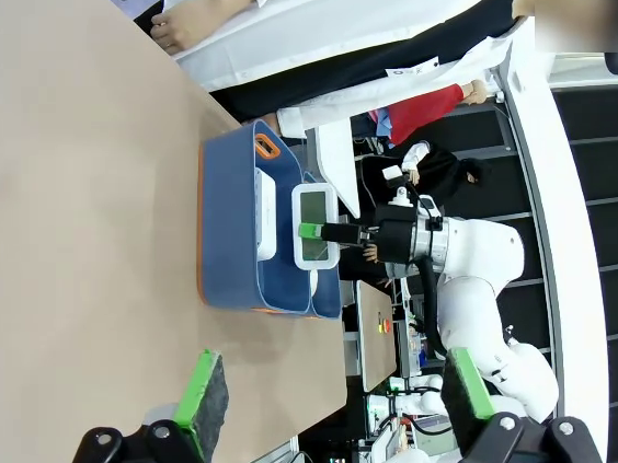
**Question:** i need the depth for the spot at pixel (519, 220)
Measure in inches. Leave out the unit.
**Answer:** 176.7

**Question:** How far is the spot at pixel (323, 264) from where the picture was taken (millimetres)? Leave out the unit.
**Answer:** 620

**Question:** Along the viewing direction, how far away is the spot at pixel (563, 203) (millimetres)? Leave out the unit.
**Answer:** 4143

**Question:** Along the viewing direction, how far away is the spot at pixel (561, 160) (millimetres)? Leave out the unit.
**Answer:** 4235

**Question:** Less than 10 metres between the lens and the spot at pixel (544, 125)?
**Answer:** Yes.

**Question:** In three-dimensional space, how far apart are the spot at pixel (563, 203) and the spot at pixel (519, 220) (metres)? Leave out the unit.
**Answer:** 0.617

